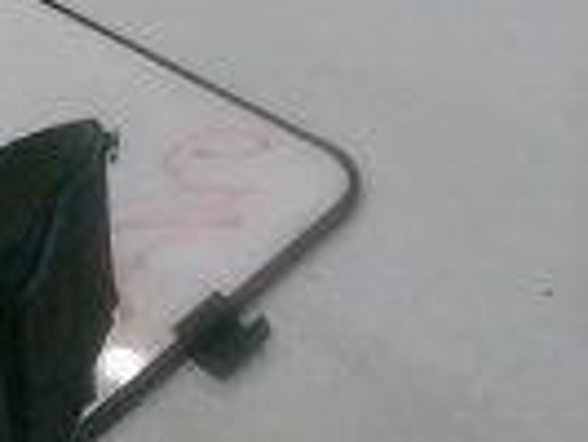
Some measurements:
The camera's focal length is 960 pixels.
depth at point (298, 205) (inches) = 11
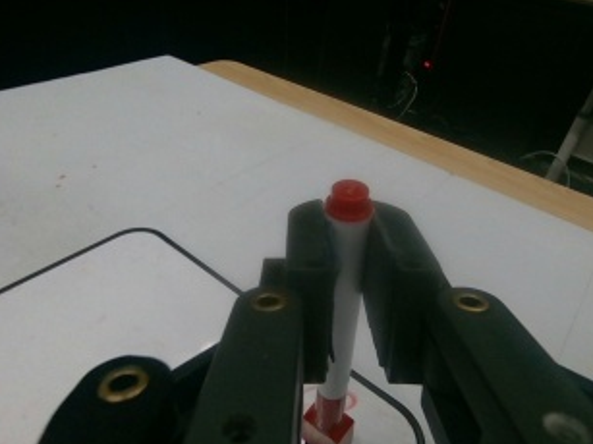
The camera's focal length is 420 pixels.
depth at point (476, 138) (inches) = 68
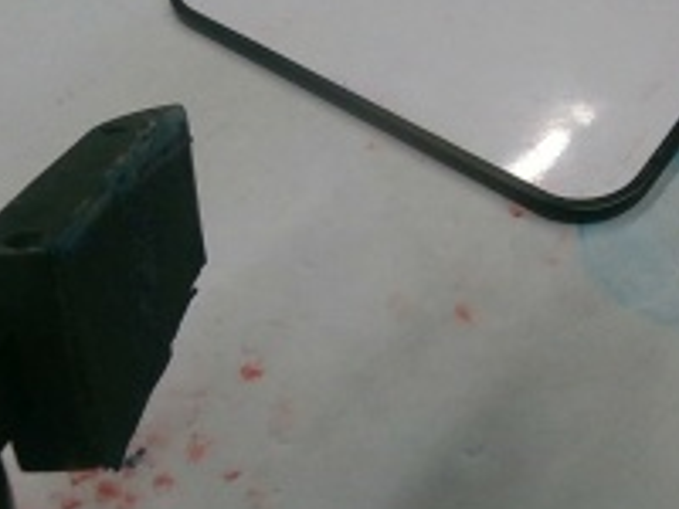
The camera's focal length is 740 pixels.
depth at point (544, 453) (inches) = 5
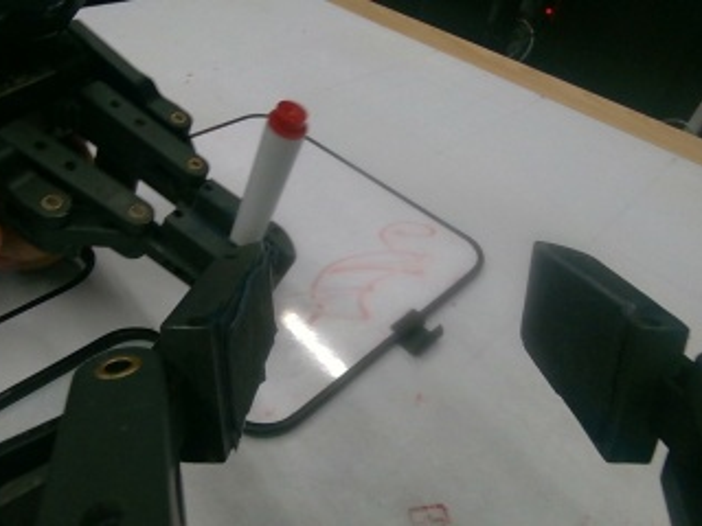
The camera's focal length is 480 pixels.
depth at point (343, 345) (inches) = 8
